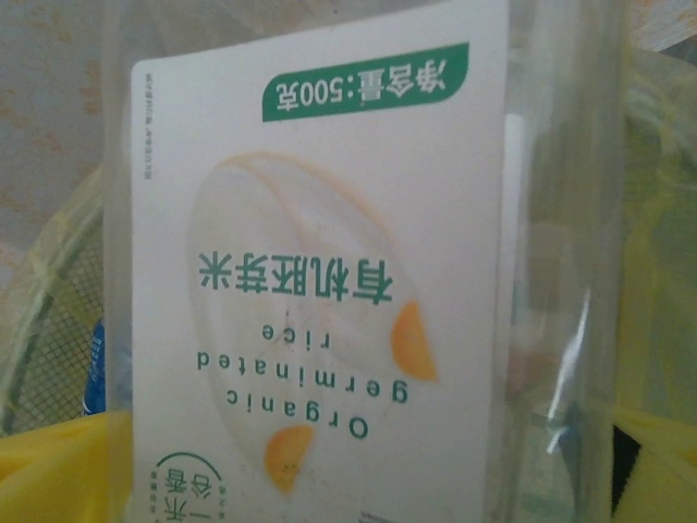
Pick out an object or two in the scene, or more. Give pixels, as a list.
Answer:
- clear bottle (327, 283)

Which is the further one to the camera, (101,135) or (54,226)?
(101,135)

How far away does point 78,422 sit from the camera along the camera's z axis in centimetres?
8.5

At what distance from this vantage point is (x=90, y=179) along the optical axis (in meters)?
0.18

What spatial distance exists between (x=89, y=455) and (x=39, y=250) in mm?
127

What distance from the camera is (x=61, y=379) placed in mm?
175

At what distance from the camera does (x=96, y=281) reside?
7.43 inches

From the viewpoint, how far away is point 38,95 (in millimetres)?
286

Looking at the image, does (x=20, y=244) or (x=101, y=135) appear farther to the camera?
(x=20, y=244)

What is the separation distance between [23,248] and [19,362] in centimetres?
30.6

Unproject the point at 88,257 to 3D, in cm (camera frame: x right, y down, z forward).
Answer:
(-11.0, -0.2, 18.4)

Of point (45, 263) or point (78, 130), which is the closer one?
point (45, 263)

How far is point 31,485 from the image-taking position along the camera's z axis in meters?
0.07

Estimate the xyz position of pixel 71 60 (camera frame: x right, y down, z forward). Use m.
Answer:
(-0.175, -0.130, 0.273)

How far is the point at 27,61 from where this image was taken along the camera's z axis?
0.27 metres

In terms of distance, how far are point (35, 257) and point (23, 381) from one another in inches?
1.92

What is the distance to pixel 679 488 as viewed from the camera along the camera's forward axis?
0.06 m

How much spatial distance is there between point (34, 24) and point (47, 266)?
17.2 cm
